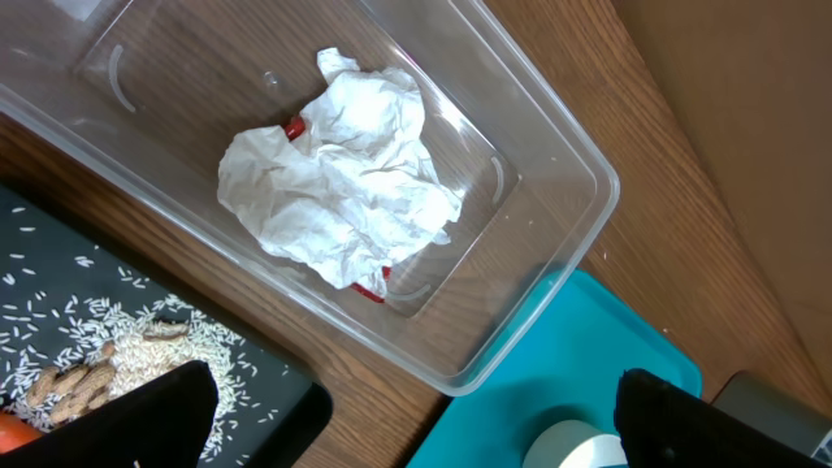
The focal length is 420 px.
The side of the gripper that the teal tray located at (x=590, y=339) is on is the right.
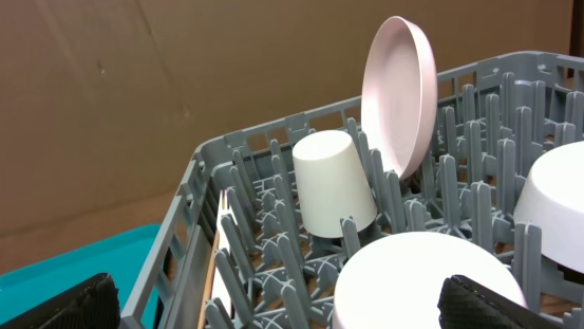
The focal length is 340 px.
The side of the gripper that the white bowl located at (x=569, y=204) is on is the right.
